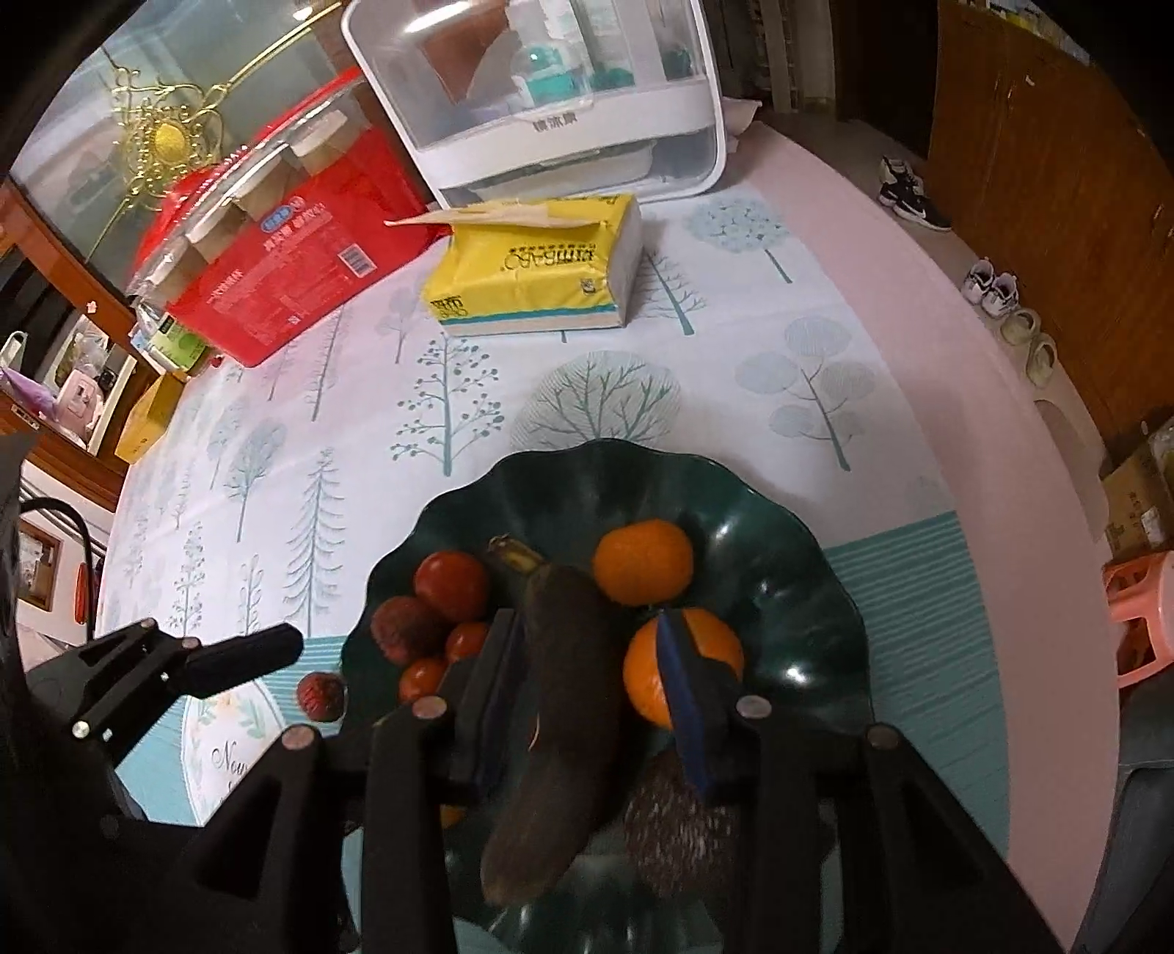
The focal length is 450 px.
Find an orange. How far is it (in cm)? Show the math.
Position in the image: (642, 564)
Opposite edges: (593, 573), (693, 553)
Span in the image = √((693 − 593)² + (573 − 553)²) = 102 px
True span ≈ 4.0 cm
Depth = focal length × true span ÷ span in the image = 450 × 4.0 ÷ 102 = 17.6 cm
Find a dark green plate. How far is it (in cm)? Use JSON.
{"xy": [764, 574], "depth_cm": 17.1}
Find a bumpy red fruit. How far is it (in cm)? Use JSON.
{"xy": [320, 690], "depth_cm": 19.5}
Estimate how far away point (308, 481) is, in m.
0.29
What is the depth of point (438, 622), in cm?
19.3
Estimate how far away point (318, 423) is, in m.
0.31
